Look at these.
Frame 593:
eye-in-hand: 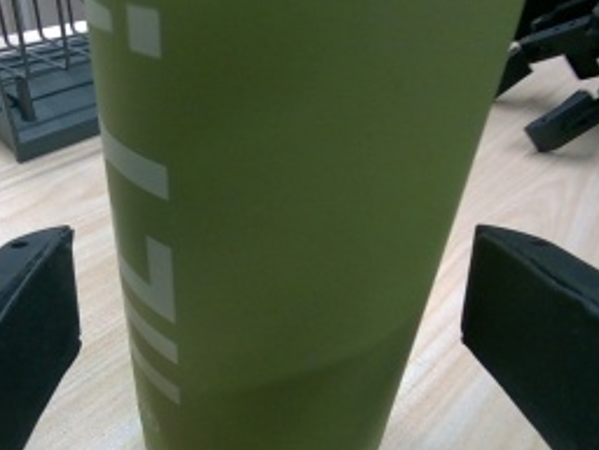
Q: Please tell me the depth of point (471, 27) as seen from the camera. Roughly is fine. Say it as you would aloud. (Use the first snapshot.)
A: seven centimetres
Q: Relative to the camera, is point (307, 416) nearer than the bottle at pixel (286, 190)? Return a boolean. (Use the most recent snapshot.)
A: false
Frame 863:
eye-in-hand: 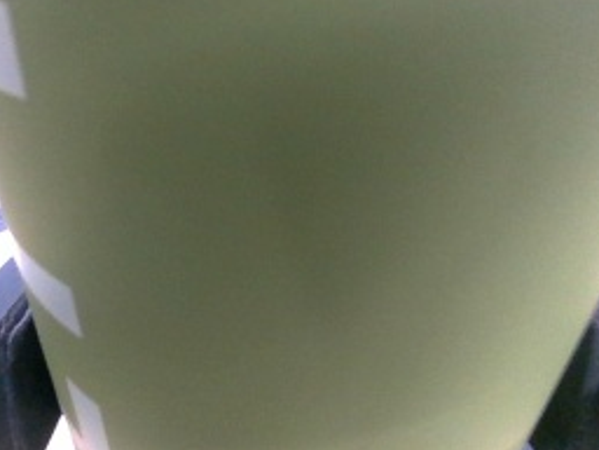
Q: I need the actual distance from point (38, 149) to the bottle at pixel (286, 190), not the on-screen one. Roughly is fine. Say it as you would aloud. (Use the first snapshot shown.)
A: twenty-eight centimetres
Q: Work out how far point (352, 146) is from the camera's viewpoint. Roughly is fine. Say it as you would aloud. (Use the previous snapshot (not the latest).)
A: seven centimetres
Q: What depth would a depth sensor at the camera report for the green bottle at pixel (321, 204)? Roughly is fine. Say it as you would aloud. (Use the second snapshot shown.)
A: four centimetres
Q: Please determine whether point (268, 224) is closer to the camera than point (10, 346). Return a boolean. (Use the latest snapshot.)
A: true
